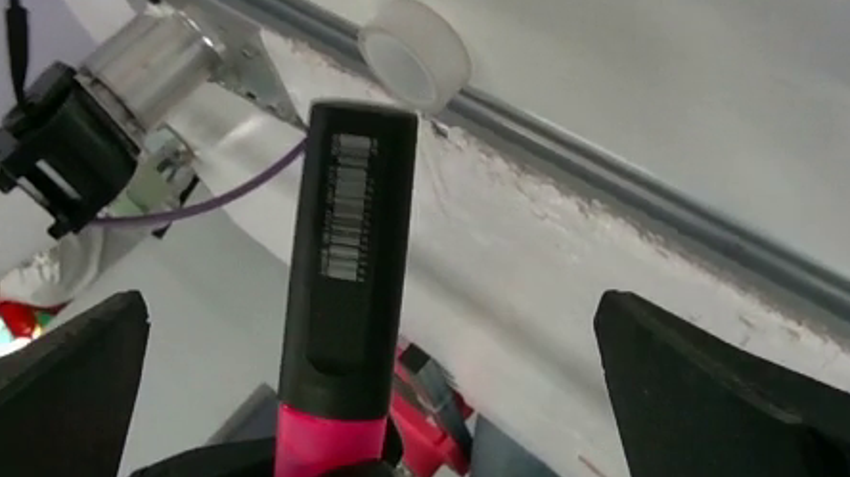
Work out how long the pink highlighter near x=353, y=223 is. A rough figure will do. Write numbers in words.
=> Eight centimetres.
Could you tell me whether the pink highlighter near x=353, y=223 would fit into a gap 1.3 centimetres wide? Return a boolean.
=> False
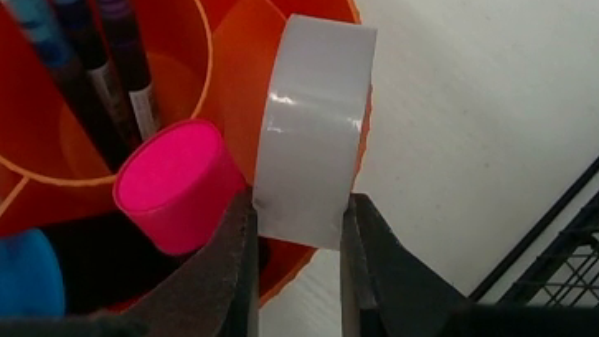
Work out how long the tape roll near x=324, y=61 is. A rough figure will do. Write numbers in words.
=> Five centimetres.
